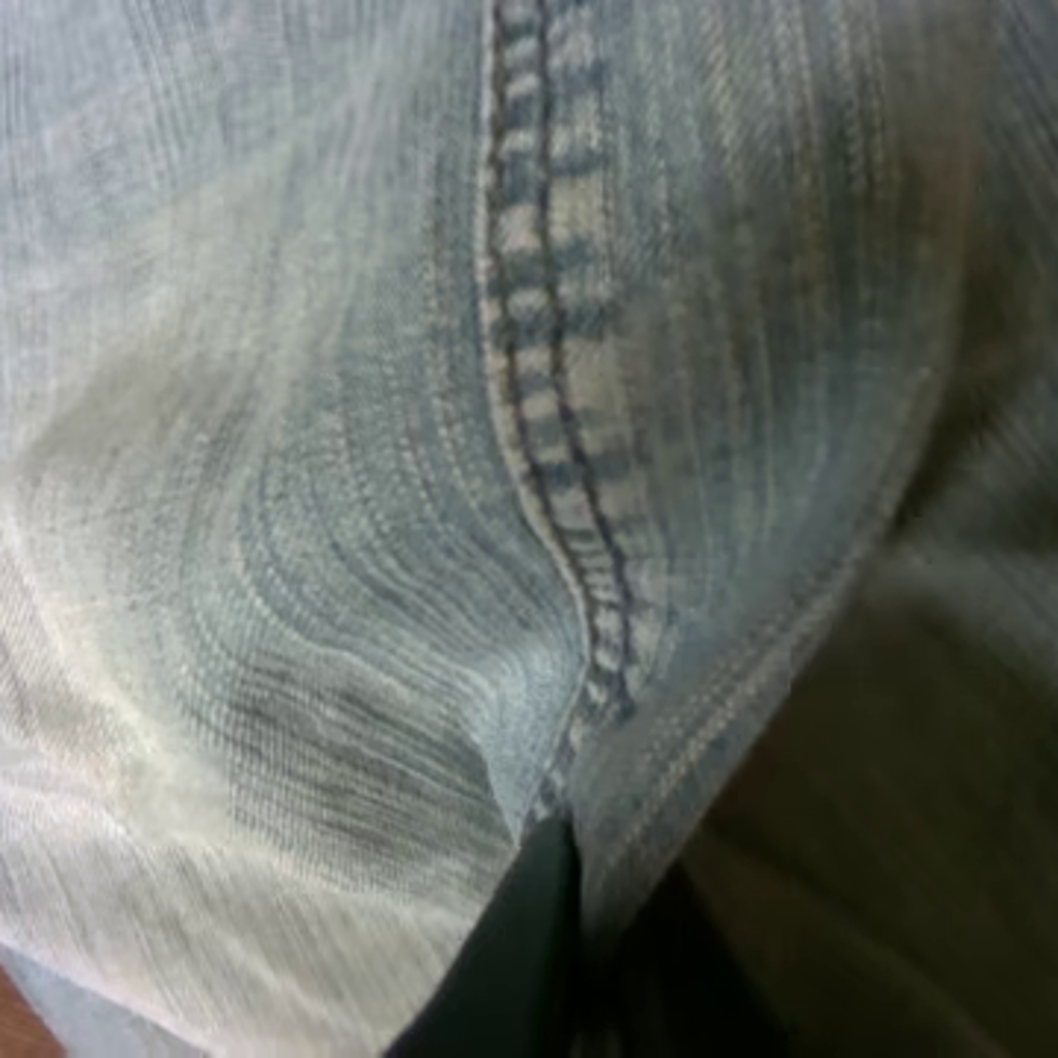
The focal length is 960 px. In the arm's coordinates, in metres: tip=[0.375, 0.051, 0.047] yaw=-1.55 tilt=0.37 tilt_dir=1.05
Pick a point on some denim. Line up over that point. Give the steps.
Denim: at (163, 501)
Where the gripper would land: (698, 690)
Error right in the picture ≈ -0.083 m
Error up in the picture ≈ 0.025 m
Picture right, in the arm's axes = (cos(yaw), sin(yaw)) = (cos(-1.55), sin(-1.55)) = (0.021, -1.000)
Picture up, in the arm's axes = (-sin(yaw), cos(yaw)) = (1.000, 0.021)
Move = error right × picture right + error up × picture up = -0.083 × (0.021, -1.000) + 0.025 × (1.000, 0.021) = (0.023, 0.084) m
Target = tip + move = (0.375, 0.051) + (0.023, 0.084) = (0.398, 0.135) m
Distance to move = √(0.023² + 0.084²) = 0.087 m
Lined up before the move (within 0.02 m)? 0.087 ≥ 0.02, so no
